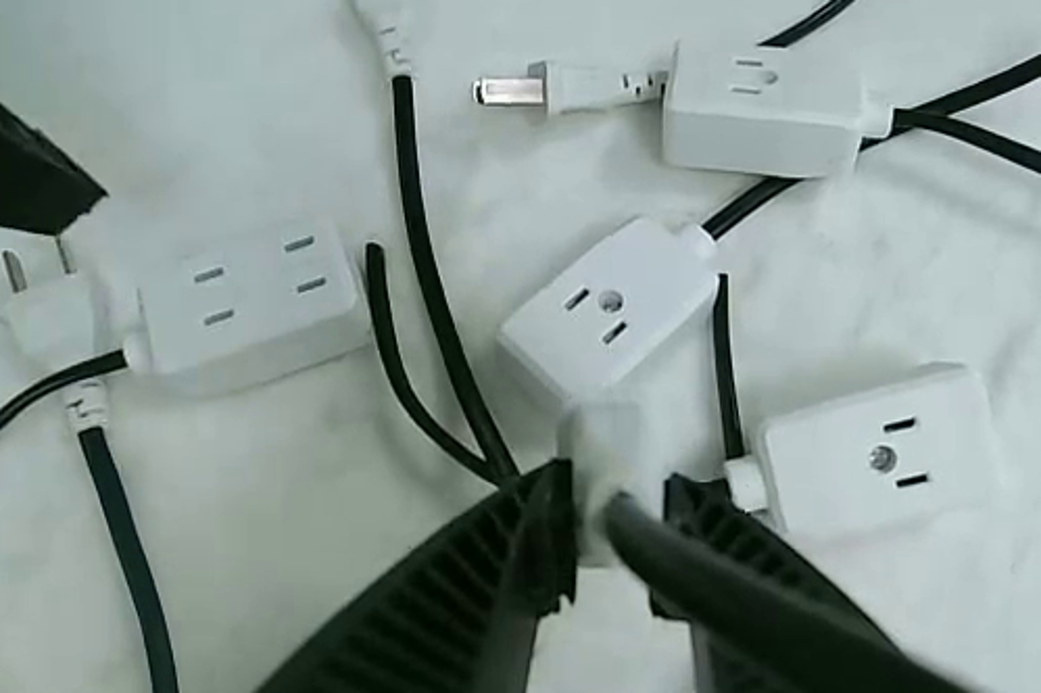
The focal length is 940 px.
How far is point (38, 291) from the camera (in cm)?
25.2
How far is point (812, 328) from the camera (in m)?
0.23
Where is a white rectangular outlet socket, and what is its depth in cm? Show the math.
Location: (261, 307)
Edge pixels: (145, 342), (356, 276)
Span in the image = √((356 − 145)² + (342 − 276)²) = 221 px
Actual span ≈ 5.4 cm
Distance = focal length × actual span ÷ span in the image = 940 × 5.4 ÷ 221 = 23.0 cm
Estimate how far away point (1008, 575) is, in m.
0.21
